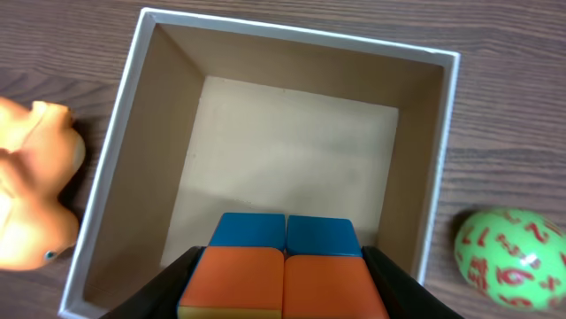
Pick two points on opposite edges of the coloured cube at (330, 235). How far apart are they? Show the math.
Actual size ≈ 2.1 cm
Edge pixels: (286, 235), (355, 236)
Size in pixels = sqrt((355 - 286)^2 + (236 - 235)^2) = 69 px
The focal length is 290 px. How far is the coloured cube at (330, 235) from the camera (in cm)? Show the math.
Depth = focal length * actual size / size in pixels = 290 * 2.1 / 69 = 8.8 cm
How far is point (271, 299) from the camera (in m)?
0.07
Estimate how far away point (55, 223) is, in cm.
23.4
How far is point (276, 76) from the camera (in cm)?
23.7
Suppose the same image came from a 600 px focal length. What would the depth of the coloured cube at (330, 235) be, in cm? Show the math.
Depth = focal length * actual size / size in pixels = 600 * 2.1 / 69 = 18.3 cm
